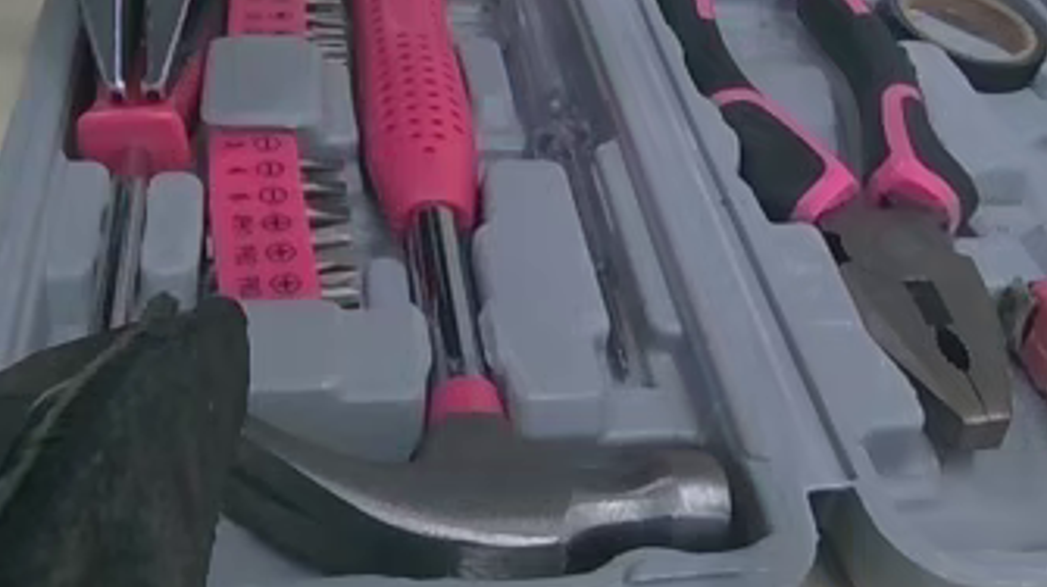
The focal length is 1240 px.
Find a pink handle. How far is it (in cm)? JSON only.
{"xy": [420, 145], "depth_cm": 23.0}
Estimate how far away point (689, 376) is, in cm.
20.3
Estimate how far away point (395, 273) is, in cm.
21.3
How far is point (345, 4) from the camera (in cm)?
27.5
